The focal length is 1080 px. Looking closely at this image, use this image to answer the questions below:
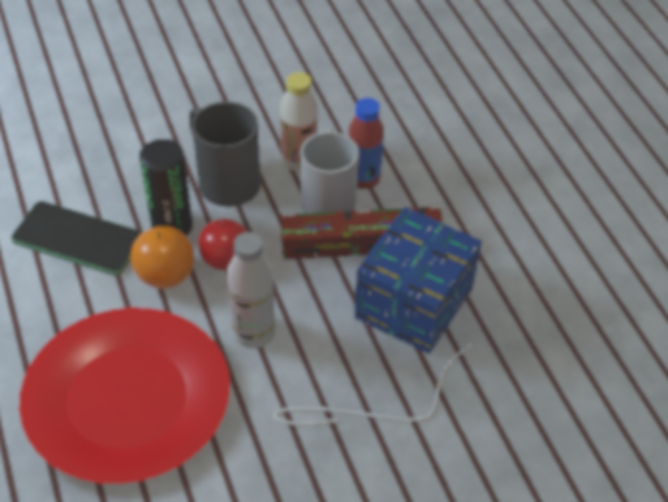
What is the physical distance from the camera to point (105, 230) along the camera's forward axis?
1362mm

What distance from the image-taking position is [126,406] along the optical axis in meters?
1.202

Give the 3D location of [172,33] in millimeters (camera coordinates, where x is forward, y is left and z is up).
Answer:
(1625, 240, 322)

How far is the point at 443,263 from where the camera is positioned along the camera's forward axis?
122.9 centimetres

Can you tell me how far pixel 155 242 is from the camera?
4.172 ft

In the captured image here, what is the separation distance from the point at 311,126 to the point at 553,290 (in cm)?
37.0

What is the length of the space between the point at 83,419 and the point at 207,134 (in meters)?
0.412

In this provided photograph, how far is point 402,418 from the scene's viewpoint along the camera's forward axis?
3.934 ft

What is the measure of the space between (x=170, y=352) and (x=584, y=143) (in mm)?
643

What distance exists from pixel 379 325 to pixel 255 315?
15.4 cm

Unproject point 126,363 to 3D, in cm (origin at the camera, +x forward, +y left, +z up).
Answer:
(123.8, 23.8, -13.0)

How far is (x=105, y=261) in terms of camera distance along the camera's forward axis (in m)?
1.330

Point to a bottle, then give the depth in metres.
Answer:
(367, 141), 1.362 metres

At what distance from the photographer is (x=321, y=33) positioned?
1.632 m

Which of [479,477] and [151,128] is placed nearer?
[479,477]

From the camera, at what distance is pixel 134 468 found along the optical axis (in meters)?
1.142

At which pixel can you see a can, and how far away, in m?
[167,184], 1.281 m

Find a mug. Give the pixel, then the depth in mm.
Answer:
(329, 184), 1329 mm
